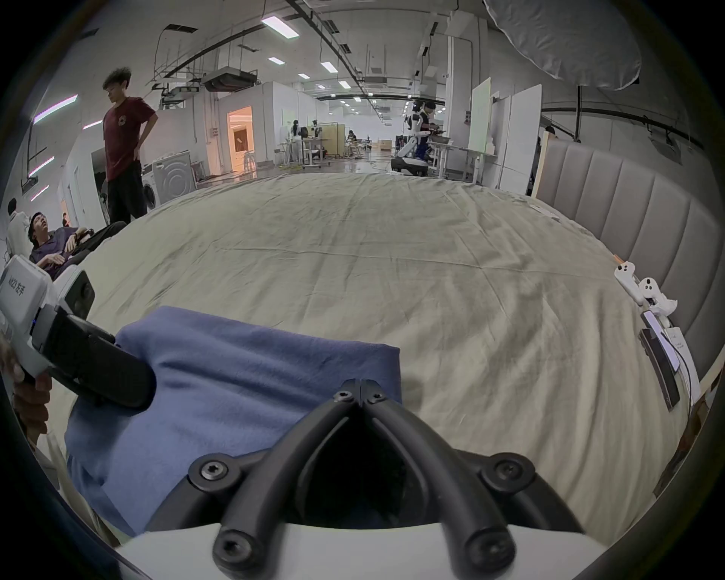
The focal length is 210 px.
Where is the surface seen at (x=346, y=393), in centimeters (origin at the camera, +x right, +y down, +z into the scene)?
(-0.7, 4.5, 8.6)

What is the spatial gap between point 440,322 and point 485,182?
4316 mm

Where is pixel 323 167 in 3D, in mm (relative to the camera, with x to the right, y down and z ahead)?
(-993, -3069, 4723)

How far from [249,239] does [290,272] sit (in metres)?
0.135

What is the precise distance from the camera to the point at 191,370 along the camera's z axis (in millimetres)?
128

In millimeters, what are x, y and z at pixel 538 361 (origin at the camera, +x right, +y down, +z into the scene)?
(157, 63, 143)

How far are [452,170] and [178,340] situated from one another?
5806 mm

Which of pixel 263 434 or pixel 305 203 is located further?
pixel 305 203

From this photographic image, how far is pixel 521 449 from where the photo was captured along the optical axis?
8.9cm

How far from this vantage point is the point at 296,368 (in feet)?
0.448

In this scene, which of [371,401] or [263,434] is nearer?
[371,401]

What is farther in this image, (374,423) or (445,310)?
(445,310)

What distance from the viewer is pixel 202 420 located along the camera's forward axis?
0.101 meters

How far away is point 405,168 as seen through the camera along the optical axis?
3.505 meters

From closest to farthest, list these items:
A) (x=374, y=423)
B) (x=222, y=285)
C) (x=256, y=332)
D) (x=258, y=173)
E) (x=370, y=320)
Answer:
(x=374, y=423) → (x=256, y=332) → (x=370, y=320) → (x=222, y=285) → (x=258, y=173)

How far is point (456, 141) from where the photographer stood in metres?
4.159

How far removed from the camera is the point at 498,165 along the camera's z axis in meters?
2.649

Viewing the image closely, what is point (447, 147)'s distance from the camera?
322.4cm

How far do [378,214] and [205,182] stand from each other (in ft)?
23.858

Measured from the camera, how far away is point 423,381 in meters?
0.138

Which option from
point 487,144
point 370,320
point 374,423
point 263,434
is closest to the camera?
point 374,423

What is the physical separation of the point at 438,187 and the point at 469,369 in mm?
693

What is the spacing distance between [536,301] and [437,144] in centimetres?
416.5
